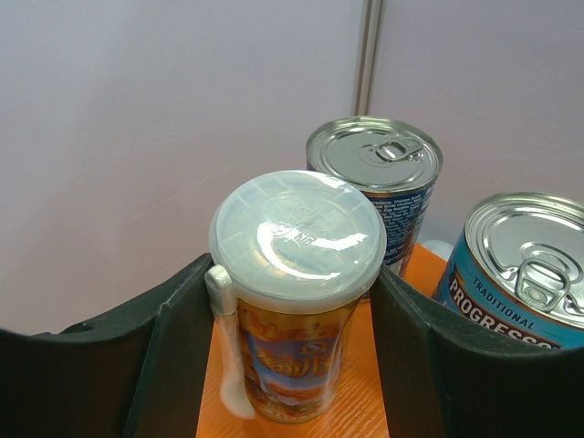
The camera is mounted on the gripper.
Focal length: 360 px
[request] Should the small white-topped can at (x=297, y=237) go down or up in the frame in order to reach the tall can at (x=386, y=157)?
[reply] up
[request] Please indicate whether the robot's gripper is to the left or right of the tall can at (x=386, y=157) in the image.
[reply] left
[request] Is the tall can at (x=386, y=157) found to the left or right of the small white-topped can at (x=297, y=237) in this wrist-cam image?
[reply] right
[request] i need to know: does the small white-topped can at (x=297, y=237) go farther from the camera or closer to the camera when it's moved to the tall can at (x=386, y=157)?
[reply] farther
